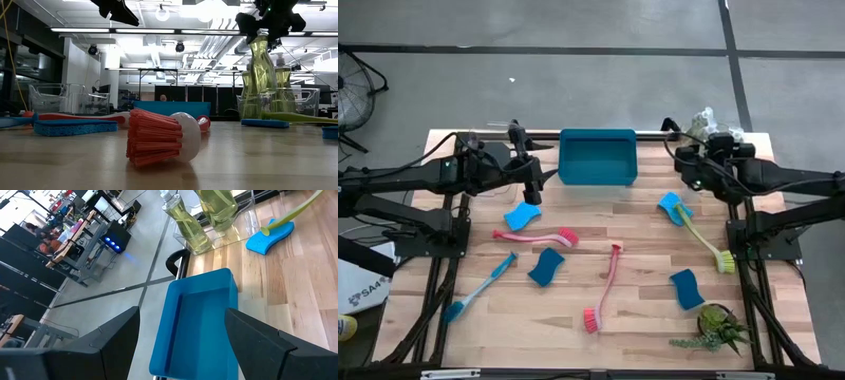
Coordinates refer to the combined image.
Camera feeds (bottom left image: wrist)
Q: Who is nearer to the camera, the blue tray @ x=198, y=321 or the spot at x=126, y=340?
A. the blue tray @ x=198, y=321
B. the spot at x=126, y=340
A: B.
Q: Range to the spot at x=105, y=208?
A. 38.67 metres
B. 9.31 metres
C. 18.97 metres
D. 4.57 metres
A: D.
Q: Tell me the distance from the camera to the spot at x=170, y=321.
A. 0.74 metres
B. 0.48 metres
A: B.
